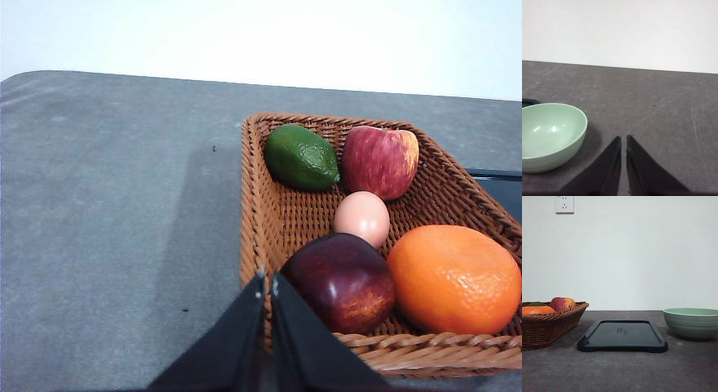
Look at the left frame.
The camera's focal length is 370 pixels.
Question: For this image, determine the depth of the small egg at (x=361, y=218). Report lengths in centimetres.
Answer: 28.4

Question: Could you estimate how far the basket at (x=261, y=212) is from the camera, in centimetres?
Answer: 25.8

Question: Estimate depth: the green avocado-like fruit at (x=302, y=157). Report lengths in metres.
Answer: 0.349

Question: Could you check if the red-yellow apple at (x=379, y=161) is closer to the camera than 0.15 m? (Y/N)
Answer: N

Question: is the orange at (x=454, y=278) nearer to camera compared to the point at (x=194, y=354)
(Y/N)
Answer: N

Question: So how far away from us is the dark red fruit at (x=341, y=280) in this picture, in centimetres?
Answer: 19.9

